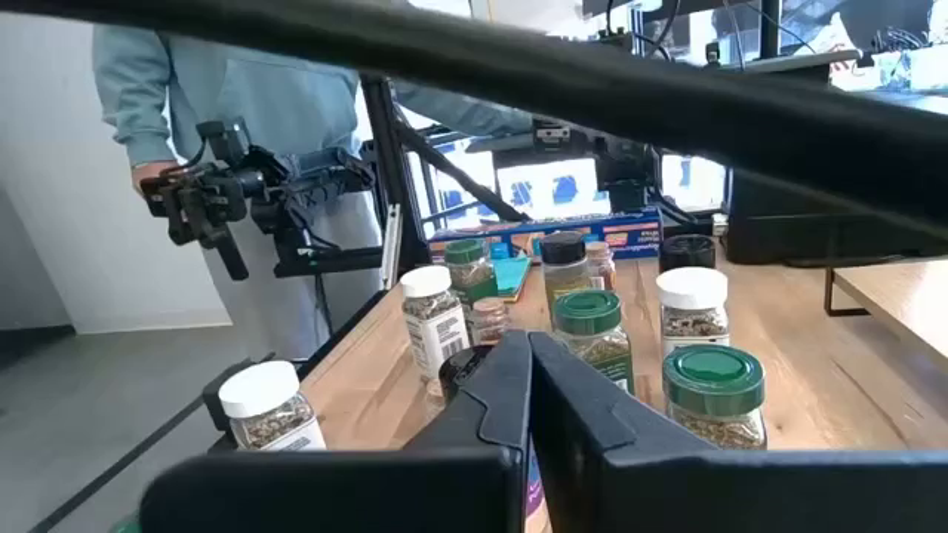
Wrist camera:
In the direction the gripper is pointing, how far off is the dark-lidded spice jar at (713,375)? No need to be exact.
9 centimetres.
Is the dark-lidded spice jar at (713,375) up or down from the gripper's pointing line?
Down.
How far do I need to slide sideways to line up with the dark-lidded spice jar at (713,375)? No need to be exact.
Right 10 centimetres.
